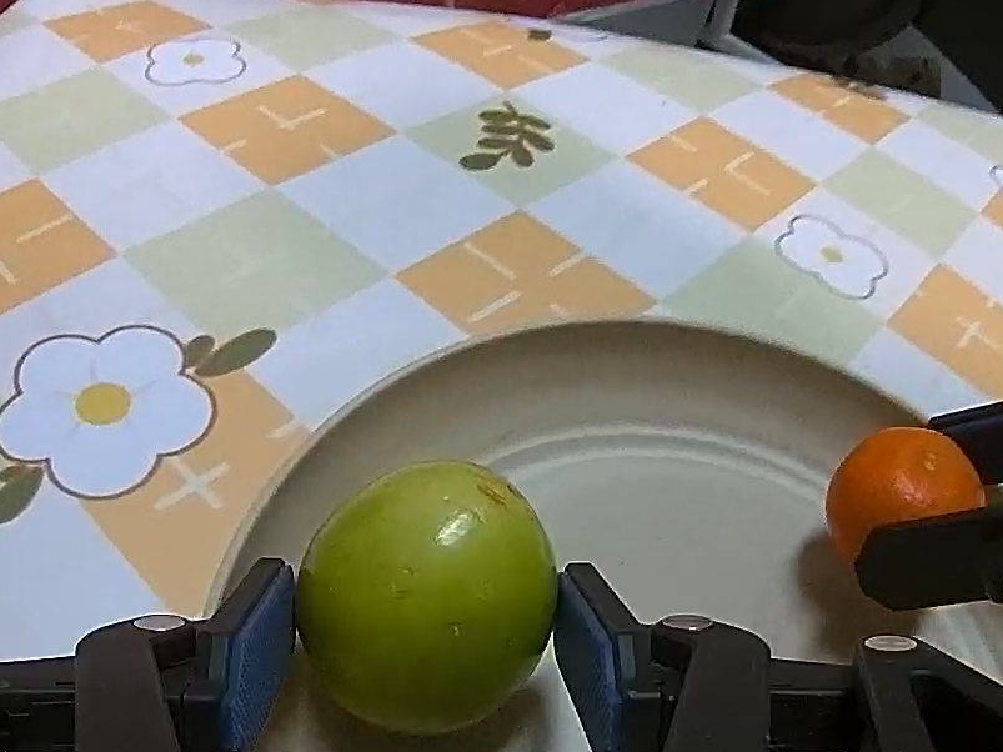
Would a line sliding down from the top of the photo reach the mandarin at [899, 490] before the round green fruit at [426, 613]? yes
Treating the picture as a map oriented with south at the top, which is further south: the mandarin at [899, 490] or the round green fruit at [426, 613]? the mandarin
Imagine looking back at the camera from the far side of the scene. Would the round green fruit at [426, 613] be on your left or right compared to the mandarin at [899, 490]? right
